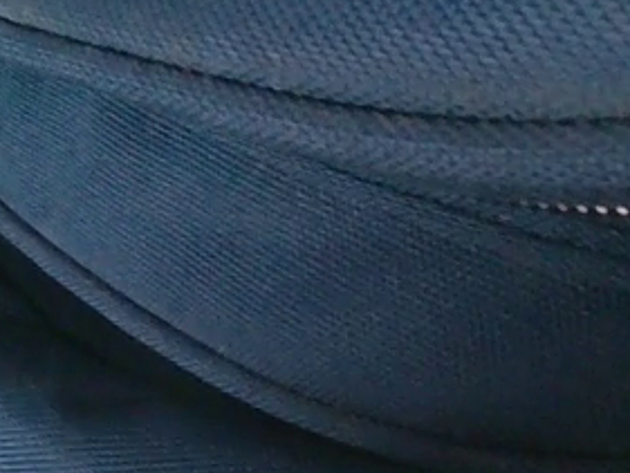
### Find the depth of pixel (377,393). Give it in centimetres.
Estimated at 9.0 centimetres.

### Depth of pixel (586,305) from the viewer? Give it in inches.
3.0 inches from the camera.

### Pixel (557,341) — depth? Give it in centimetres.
Estimated at 7.9 centimetres.

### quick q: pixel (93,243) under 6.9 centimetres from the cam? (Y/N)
N.

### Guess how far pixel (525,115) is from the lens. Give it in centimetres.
6.6 centimetres or so.

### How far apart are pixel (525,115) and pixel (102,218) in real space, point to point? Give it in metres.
Around 0.063 metres.

